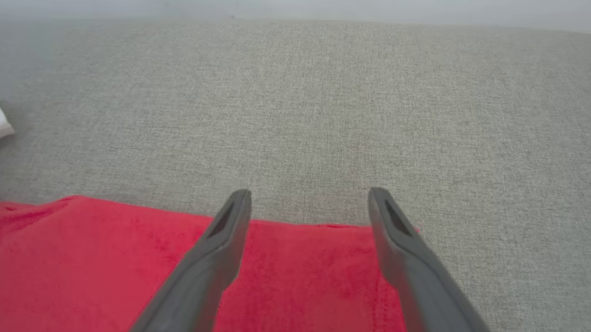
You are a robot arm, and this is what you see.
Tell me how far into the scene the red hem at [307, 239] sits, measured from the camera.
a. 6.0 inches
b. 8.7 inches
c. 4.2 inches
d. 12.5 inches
a.
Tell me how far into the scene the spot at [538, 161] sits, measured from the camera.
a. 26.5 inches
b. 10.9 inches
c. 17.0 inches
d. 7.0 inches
d.
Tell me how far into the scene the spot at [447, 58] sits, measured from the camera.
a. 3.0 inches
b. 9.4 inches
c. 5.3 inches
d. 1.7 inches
b.
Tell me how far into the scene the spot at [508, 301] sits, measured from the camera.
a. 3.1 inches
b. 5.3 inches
b.
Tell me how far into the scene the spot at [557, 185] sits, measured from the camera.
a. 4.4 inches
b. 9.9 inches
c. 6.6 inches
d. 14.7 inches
c.
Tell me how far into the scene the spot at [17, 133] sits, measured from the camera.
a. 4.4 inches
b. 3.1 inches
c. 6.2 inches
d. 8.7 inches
d.
